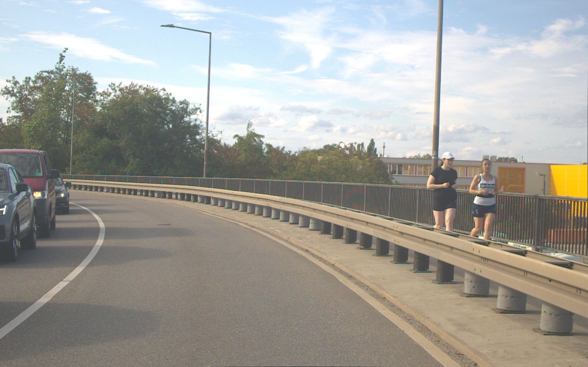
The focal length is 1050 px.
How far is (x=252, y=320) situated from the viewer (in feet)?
34.5

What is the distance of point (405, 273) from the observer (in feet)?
46.3

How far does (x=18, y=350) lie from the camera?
28.9ft

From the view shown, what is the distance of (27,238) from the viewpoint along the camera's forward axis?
1717cm

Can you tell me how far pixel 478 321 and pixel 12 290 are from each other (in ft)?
19.9

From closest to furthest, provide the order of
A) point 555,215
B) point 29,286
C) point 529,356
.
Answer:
point 529,356 < point 29,286 < point 555,215

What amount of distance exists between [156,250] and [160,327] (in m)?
8.93

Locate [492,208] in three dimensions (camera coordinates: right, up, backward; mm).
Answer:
(3359, -479, -17546)

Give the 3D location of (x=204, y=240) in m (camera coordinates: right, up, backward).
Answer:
(-1.81, -1.24, -21.59)

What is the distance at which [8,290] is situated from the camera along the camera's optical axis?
13134mm

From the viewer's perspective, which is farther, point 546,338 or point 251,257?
point 251,257

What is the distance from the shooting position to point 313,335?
9.66 meters

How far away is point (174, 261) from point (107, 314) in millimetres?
5996

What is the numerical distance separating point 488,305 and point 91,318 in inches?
162

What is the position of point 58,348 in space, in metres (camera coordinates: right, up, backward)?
(-1.97, -1.42, -8.86)

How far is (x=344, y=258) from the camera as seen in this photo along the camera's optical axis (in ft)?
54.9

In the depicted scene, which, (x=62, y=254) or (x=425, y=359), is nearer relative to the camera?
(x=425, y=359)

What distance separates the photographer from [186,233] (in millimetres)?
23687

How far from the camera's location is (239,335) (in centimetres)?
962

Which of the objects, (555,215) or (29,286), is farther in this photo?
(555,215)

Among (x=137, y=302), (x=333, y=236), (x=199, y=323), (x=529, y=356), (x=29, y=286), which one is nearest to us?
(x=529, y=356)

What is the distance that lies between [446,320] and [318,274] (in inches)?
192

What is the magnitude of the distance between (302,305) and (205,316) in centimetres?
142
